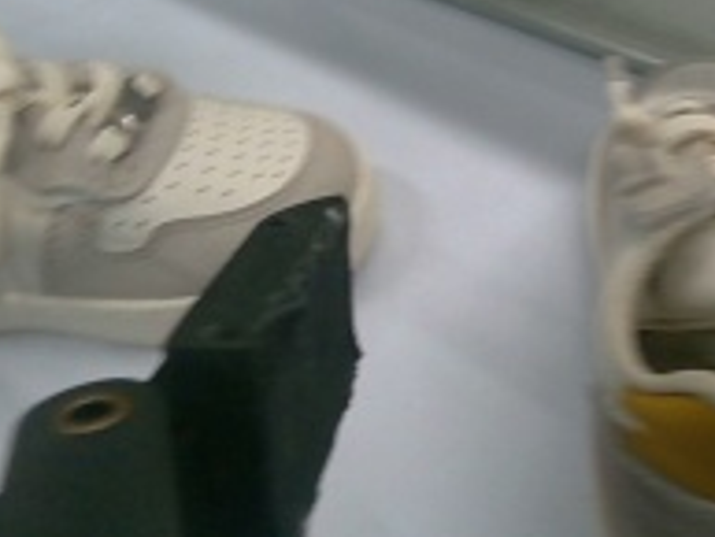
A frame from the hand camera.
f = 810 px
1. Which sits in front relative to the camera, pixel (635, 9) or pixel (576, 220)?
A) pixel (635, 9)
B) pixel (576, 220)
B
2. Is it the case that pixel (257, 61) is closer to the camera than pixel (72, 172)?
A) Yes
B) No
B
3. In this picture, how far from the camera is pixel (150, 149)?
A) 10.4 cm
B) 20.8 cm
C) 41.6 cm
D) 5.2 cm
B
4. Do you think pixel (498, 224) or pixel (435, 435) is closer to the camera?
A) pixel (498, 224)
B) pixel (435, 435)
B
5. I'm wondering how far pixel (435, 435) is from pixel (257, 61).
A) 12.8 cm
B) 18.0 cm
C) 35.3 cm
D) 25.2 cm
B
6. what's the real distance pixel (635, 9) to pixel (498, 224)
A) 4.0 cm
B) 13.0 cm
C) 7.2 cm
B
